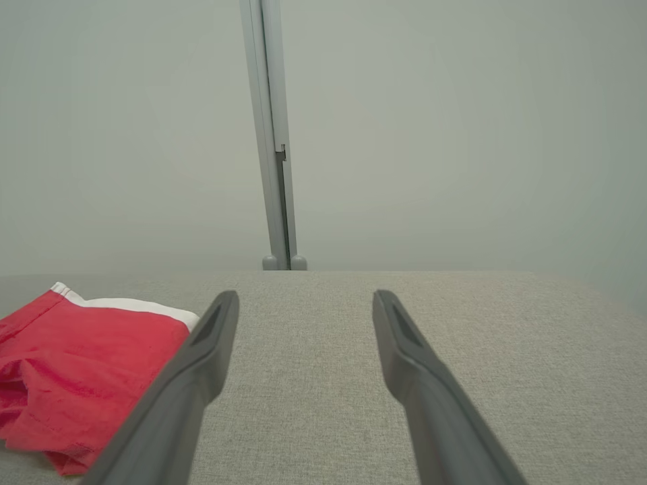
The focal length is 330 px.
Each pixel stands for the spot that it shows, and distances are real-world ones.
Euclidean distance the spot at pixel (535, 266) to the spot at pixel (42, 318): 90.7 cm
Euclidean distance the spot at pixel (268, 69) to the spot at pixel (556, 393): 67.8 cm
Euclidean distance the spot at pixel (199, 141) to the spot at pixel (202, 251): 27.0 cm
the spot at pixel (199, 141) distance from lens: 72.5 cm
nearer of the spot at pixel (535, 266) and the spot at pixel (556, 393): the spot at pixel (556, 393)
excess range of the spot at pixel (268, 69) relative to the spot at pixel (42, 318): 38.1 cm
